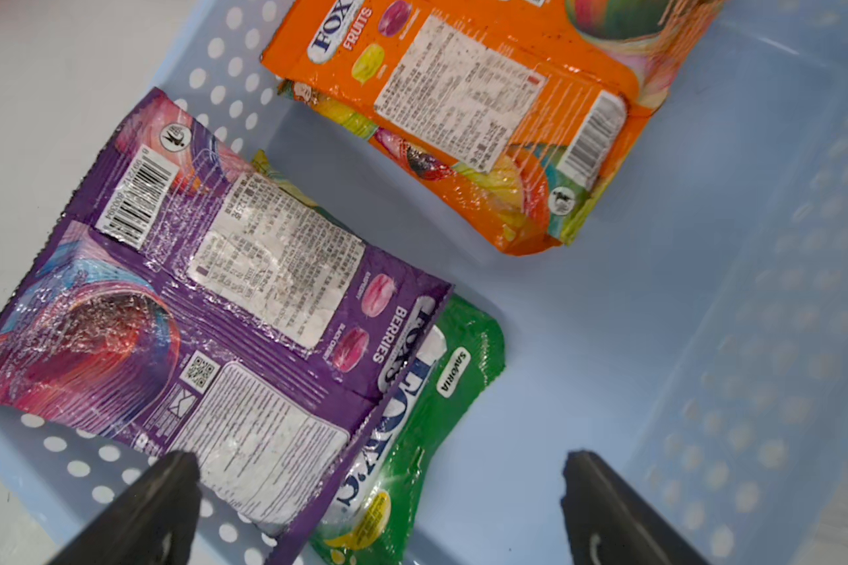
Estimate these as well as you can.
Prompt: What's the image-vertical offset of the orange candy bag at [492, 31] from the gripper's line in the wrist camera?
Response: 71 millimeters up.

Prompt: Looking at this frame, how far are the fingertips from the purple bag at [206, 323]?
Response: Approximately 113 millimeters.

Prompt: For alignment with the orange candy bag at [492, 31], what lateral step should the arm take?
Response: 47 millimeters to the right.

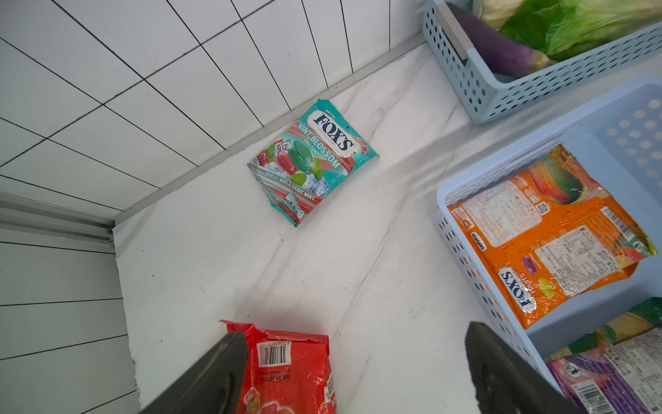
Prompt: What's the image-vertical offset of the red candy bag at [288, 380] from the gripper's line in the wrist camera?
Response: 170 millimeters down.

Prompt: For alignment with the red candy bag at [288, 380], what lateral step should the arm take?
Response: 56 millimeters to the left.

